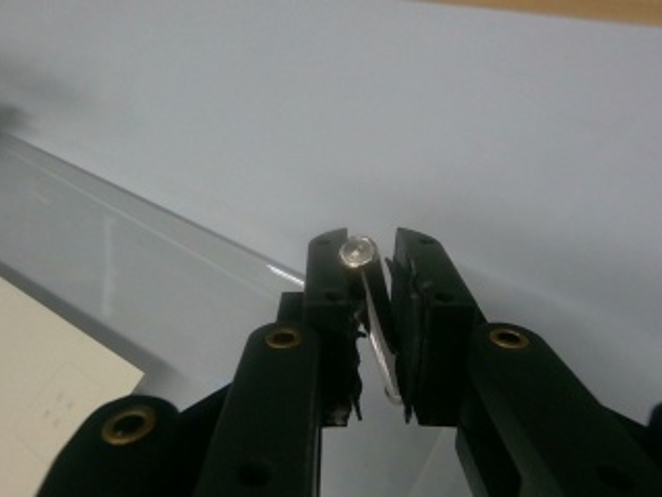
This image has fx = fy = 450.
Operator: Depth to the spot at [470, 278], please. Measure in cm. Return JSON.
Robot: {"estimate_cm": 15.1}
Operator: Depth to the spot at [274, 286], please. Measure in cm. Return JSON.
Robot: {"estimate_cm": 17.0}
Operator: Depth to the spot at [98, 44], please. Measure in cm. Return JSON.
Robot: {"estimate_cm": 32.8}
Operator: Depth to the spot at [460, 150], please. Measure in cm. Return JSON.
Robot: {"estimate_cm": 18.2}
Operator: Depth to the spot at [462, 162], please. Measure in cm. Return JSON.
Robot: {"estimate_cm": 17.8}
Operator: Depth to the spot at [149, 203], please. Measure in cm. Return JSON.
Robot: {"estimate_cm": 21.4}
